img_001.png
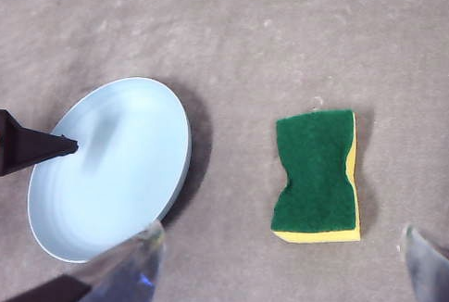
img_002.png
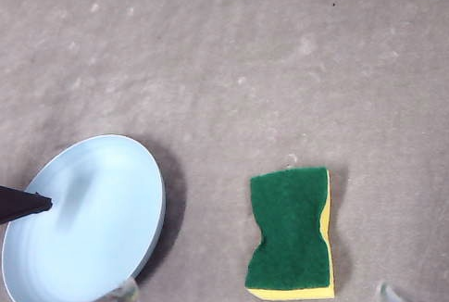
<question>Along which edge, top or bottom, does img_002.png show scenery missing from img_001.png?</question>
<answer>Top.</answer>
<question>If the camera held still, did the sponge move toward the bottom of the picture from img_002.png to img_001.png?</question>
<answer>No.</answer>
